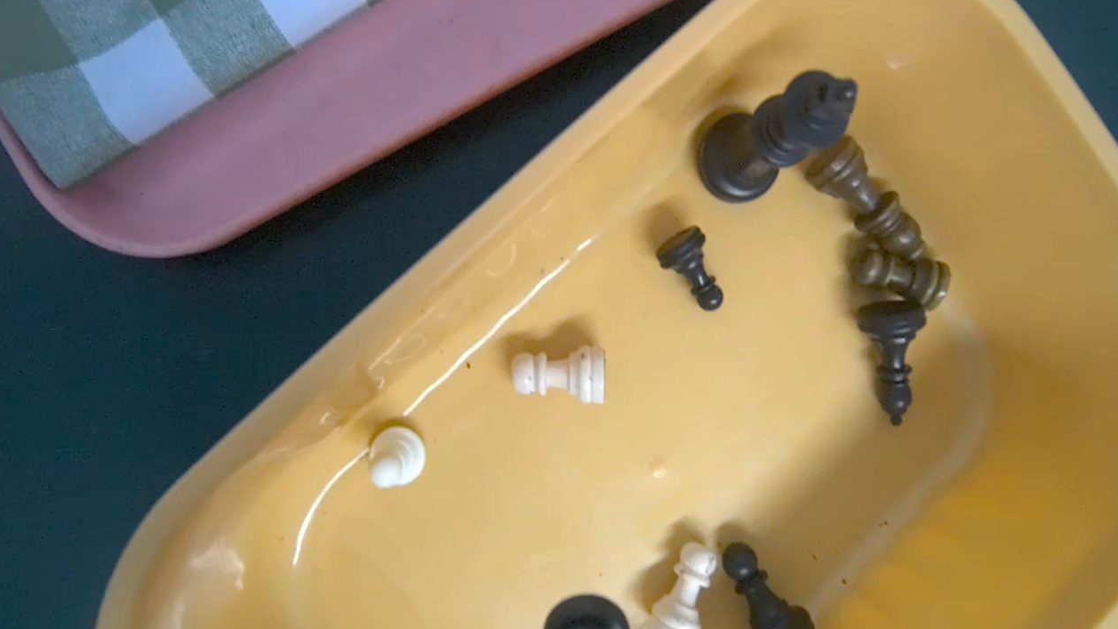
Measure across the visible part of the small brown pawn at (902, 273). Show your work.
Actual size ≈ 2.9 cm
Opposite edges: (856, 256), (948, 291)
Apparent size = √((948 − 856)² + (291 − 256)²) = 98 px
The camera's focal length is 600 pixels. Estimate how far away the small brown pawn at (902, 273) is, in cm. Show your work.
Distance = focal length × actual size ÷ apparent size = 600 × 2.9 ÷ 98 = 17.8 cm
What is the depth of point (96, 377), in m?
0.17
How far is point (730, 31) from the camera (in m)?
0.13
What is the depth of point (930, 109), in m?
0.16
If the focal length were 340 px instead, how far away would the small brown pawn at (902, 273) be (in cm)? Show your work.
Distance = focal length × actual size ÷ apparent size = 340 × 2.9 ÷ 98 = 10.1 cm
